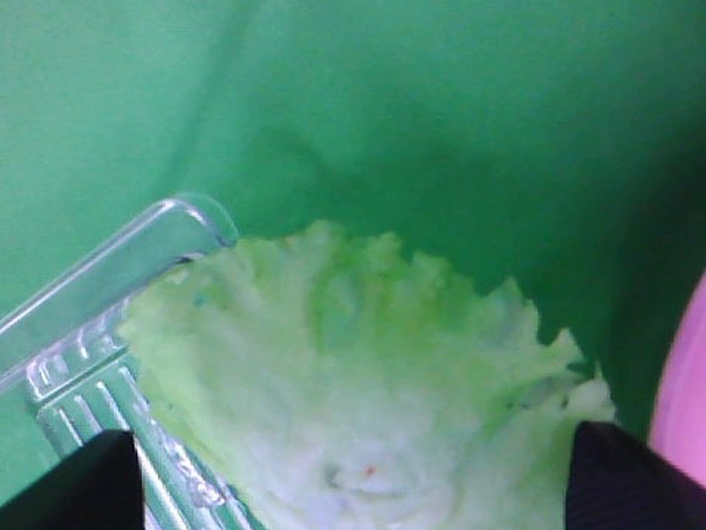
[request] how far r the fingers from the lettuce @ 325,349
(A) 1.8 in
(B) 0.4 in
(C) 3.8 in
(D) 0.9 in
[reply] D
